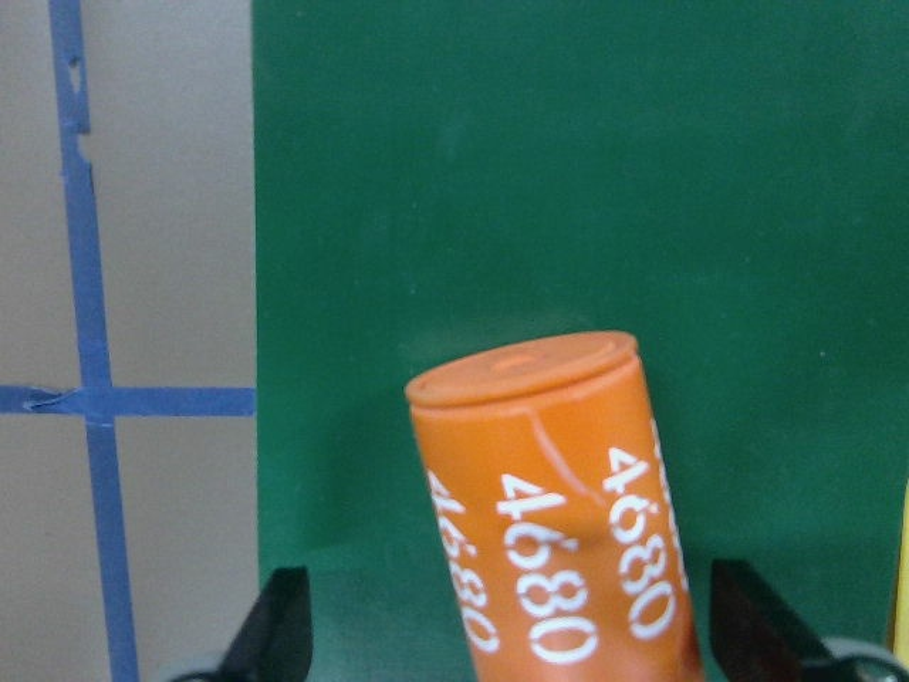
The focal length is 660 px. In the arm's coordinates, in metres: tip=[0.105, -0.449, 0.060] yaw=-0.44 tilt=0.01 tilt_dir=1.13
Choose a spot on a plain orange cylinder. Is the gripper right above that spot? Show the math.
Plain orange cylinder: pixel (537, 439)
Spot straight below the gripper: (505, 578)
Gap right in the image ≈ 0.004 m
Gap up in the image ≈ 0.043 m
Image right, in the arm's axes = (cos(yaw), sin(yaw)) = (cos(-0.44), sin(-0.44)) = (0.905, -0.426)
Image up, in the arm's axes = (-sin(yaw), cos(yaw)) = (0.426, 0.905)
Move = gap right × image right + gap up × image up = 0.004 × (0.905, -0.426) + 0.043 × (0.426, 0.905) = (0.022, 0.037) m
Goal = tip + move = (0.105, -0.449) + (0.022, 0.037) = (0.127, -0.412) m
Distance to move = √(0.022² + 0.037²) = 0.043 m
Lined up (within 0.02 m)? 0.043 ≥ 0.02, so no
